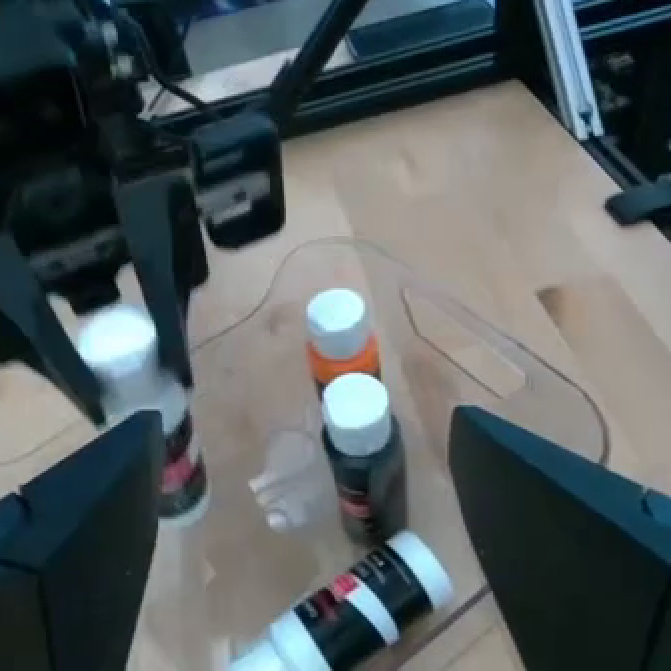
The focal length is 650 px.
Moving the dark white-capped bottle at column 114, row 344 the least distance sideways to touch a side border, which border, right or left, would it touch?

left

If the dark white-capped bottle at column 114, row 344 is handed over to where the black bottle at column 360, row 424 sits, which way does it travel in the image, left or right?

right

